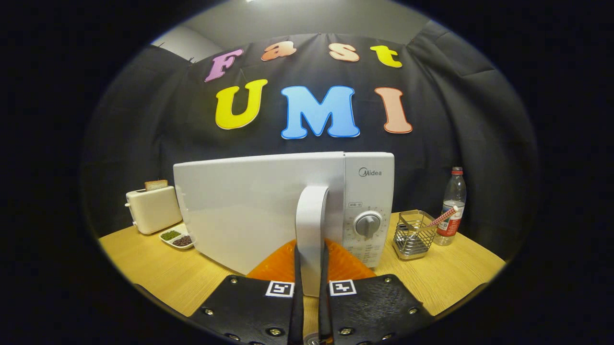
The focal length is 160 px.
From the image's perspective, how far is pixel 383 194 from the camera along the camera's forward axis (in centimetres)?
20.6

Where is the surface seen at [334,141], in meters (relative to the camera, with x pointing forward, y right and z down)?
(0.649, 0.094, -0.181)

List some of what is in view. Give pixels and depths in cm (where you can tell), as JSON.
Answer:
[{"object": "white vertical door handle", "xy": [312, 229], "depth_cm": 11.7}, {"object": "red cap", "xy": [456, 171]}, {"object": "light wooden desk", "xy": [154, 268]}]

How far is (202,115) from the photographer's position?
668mm

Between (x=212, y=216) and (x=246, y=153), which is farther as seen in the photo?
(x=246, y=153)

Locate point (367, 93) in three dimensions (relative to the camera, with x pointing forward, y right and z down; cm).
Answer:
(63.3, 27.4, -48.0)

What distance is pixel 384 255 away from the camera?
285 mm

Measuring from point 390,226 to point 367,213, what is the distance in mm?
284

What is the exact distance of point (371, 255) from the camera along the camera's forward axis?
226 millimetres

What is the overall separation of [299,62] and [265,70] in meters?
0.197

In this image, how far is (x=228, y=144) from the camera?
672 millimetres

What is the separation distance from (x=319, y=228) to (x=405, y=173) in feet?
2.157

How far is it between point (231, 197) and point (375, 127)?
2.197 ft

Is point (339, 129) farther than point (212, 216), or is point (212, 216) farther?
point (339, 129)

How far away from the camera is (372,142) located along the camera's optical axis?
2.096ft

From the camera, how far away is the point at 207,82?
66.2cm

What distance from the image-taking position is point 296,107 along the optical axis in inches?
25.61

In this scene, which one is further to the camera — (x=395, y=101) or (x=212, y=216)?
(x=395, y=101)
